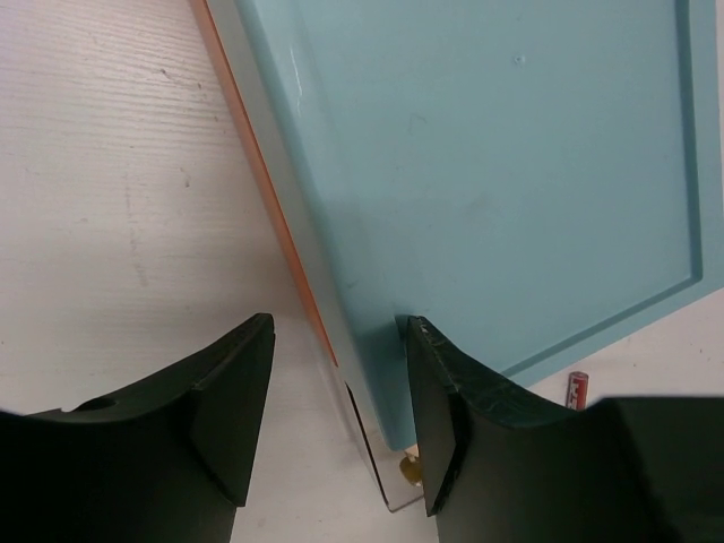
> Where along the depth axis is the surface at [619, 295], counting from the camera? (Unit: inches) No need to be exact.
7 inches
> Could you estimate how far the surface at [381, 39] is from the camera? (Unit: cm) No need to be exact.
13 centimetres
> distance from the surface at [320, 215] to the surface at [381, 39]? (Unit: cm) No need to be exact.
5 centimetres
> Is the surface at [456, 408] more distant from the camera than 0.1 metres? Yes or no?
no
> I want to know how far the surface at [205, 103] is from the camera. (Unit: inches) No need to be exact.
10 inches
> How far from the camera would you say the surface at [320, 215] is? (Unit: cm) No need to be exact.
13 centimetres
